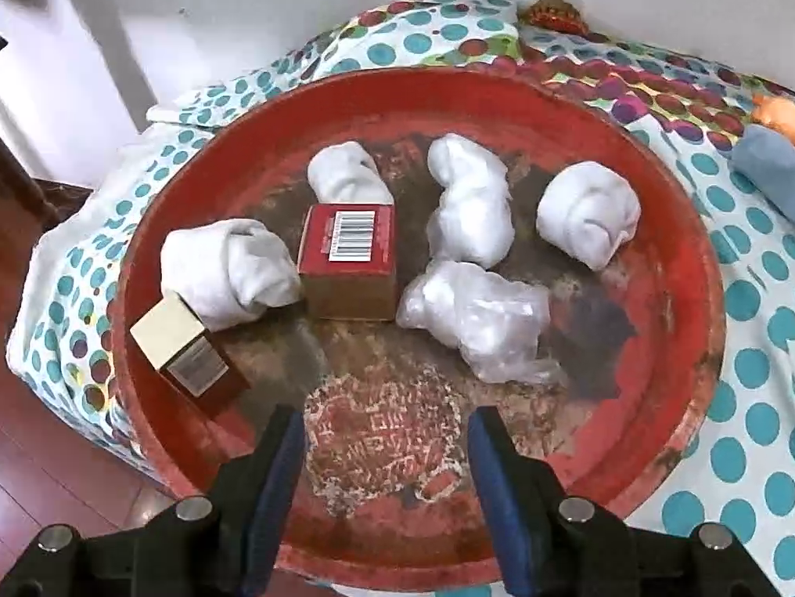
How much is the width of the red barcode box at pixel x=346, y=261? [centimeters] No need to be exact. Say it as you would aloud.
five centimetres

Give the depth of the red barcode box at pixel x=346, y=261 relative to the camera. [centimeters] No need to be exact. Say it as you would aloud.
twenty-two centimetres

